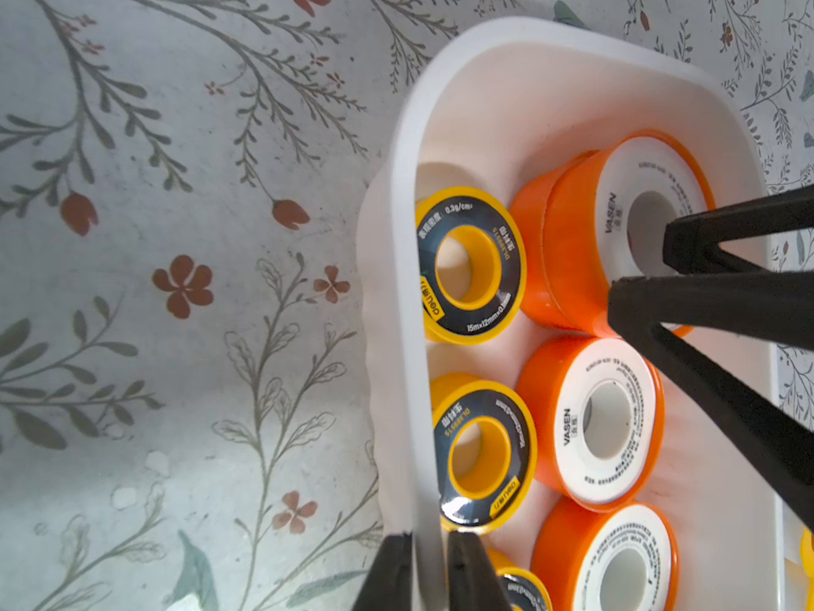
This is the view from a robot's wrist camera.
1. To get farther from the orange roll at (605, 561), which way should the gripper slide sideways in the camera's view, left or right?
Left.
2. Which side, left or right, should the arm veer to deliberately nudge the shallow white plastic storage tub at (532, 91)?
Right.
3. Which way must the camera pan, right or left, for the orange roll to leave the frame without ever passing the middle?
Left.
